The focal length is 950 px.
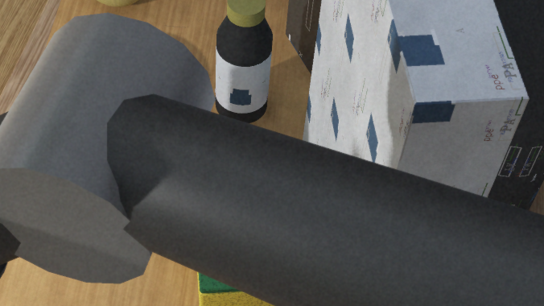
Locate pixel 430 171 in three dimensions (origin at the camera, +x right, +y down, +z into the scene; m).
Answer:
(0.079, 0.009, 0.474)

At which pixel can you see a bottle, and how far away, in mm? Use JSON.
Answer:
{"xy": [243, 57], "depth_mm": 758}

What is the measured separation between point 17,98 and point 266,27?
385 mm

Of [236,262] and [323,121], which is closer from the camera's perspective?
[236,262]

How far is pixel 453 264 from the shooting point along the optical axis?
0.28m

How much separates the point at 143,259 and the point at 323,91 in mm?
308

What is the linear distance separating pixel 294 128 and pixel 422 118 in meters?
0.39

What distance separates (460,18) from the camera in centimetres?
46.4

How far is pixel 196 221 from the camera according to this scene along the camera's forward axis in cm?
33.6

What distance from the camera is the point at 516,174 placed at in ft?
2.28

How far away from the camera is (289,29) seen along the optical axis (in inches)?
34.65

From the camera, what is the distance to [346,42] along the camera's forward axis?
57.3 cm

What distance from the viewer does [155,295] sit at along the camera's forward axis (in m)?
0.72

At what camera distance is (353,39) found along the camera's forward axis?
0.55 metres

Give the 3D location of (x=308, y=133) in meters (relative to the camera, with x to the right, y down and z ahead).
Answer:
(0.029, -0.015, 0.739)

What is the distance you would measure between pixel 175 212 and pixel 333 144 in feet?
1.00
